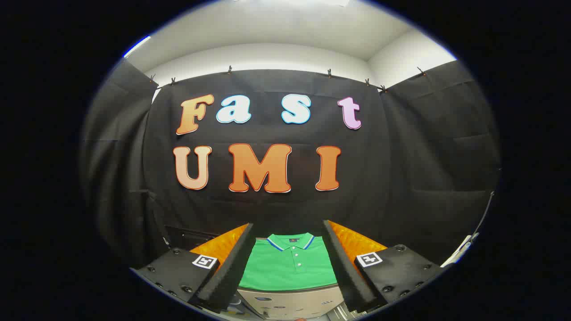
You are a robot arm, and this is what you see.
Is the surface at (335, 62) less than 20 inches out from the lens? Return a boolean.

False

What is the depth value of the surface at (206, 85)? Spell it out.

Thirty-four inches

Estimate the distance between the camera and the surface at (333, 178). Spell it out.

Thirty-seven inches

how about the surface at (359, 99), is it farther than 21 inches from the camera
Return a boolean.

True

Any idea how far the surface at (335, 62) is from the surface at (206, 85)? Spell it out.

Fifty-three inches

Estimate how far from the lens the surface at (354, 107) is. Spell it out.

Forty inches

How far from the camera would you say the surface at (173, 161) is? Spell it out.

Thirty-one inches

